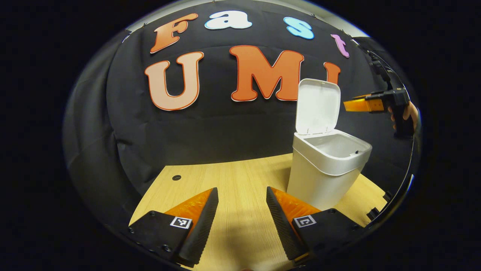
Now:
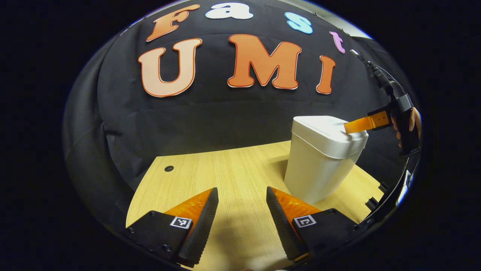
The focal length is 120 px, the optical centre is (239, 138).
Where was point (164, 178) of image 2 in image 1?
[171, 186]
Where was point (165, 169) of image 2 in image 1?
[173, 178]
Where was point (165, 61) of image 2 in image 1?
[170, 75]
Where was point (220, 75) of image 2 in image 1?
[223, 89]
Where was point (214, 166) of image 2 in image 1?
[219, 177]
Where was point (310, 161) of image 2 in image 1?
[309, 176]
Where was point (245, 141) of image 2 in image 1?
[251, 153]
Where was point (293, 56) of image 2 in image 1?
[295, 65]
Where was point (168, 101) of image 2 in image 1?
[175, 114]
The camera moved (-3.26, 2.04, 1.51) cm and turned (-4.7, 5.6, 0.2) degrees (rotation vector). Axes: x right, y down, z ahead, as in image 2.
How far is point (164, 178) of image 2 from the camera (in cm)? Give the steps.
Same point in image 1: (171, 186)
Lens distortion: too large to triangulate
Estimated depth ≈ 45.7 cm
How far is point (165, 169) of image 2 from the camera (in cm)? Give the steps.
Same point in image 1: (173, 178)
Lens distortion: too large to triangulate
Estimated depth ≈ 51.3 cm
